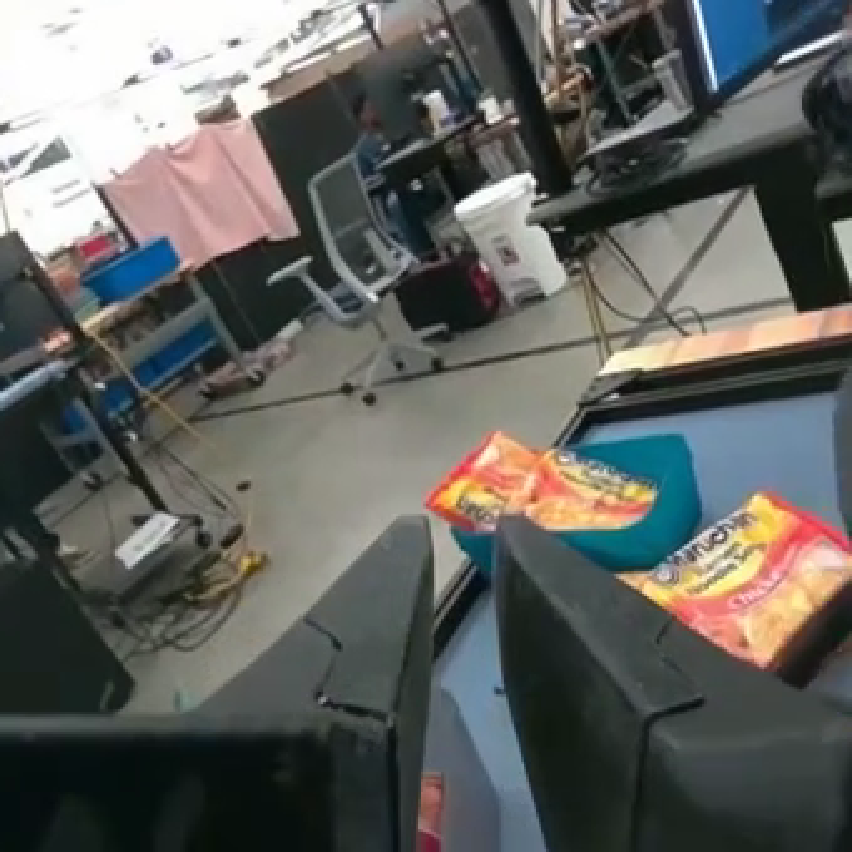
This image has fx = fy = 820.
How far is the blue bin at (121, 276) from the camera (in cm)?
514.8
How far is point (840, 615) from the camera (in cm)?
47.5
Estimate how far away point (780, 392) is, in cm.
76.1
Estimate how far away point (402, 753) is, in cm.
6.8
